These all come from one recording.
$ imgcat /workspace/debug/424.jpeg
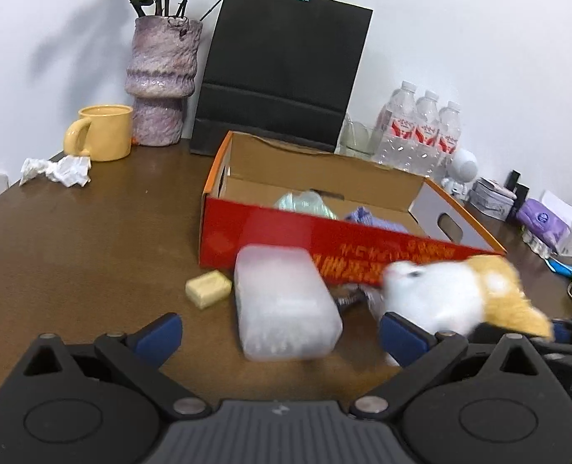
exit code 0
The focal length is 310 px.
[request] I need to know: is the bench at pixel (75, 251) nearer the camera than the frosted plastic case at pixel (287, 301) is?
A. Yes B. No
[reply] B
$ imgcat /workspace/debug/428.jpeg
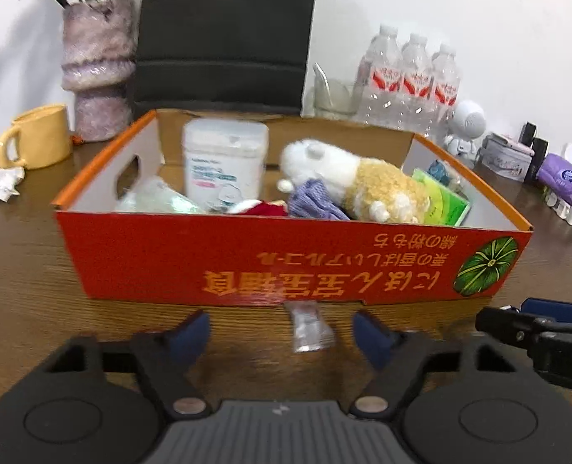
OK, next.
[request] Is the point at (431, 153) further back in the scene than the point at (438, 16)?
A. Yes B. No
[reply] B
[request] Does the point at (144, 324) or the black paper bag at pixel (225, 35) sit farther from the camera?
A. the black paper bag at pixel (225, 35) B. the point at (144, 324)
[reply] A
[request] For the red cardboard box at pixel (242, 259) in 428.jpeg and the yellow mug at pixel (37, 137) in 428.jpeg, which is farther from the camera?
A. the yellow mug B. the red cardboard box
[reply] A
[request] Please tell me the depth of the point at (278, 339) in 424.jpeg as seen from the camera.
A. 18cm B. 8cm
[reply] A
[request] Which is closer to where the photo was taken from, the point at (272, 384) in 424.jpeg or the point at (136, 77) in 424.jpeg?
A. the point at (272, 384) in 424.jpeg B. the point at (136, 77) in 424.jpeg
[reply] A
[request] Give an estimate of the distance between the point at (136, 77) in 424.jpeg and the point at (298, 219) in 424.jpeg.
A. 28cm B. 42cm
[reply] B
